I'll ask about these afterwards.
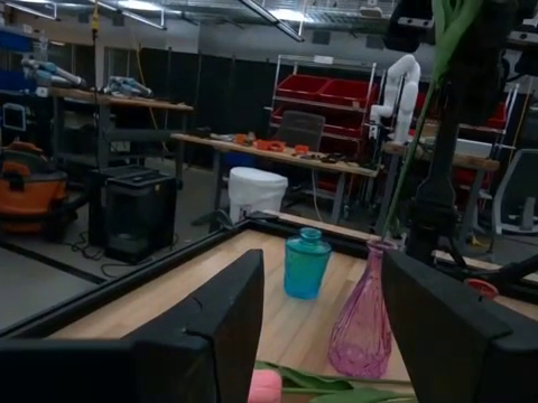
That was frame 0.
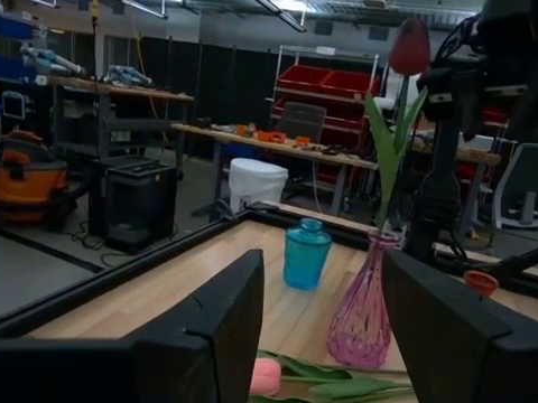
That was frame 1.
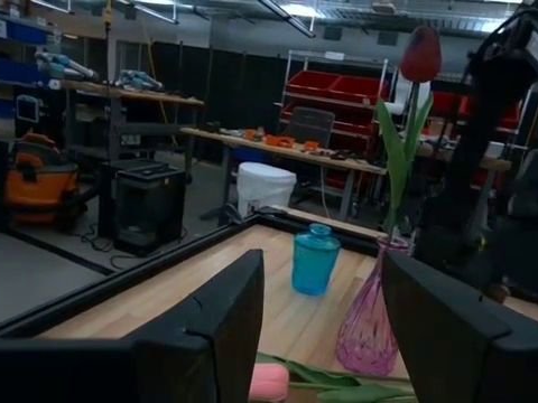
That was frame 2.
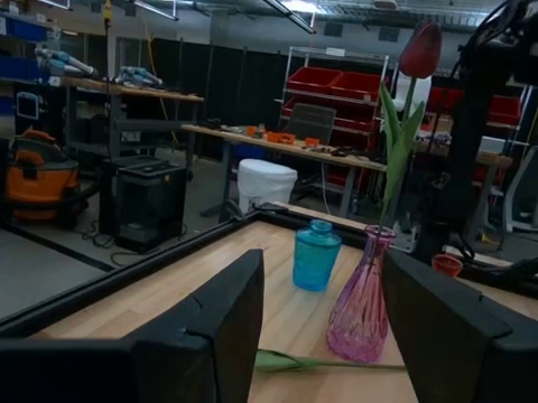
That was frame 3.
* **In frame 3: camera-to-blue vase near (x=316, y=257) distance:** 0.52 m
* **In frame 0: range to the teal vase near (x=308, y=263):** 0.52 m
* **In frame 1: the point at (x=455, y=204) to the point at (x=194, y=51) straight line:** 4.45 m
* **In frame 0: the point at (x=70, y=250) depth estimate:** 2.43 m
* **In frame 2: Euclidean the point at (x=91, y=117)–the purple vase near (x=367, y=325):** 3.85 m
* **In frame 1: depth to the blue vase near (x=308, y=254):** 0.52 m
